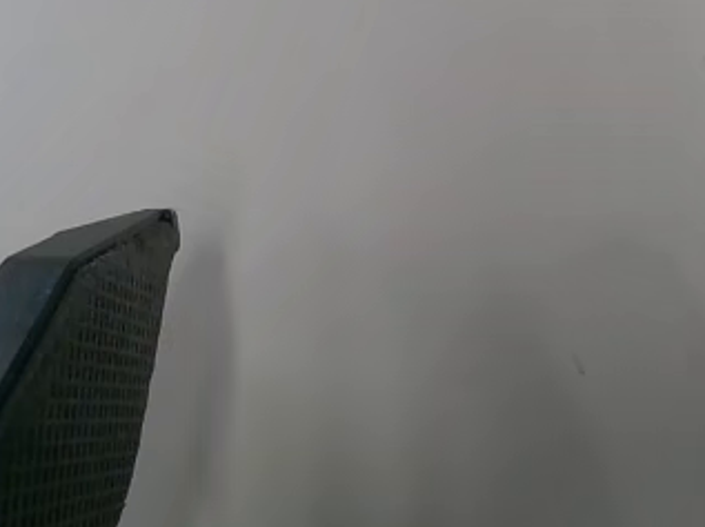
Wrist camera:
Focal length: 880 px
Q: The surface at column 92, row 499 from the surface at column 65, row 310, distance? Report lengths in mm.
A: Somewhere around 17 mm.
Q: What's the camera depth reading for the surface at column 65, row 310? Report lengths in mm.
A: Its depth is about 73 mm.
Q: I'd like the distance from the camera to the surface at column 290, row 392. Report lengths in mm.
A: About 107 mm from the camera.
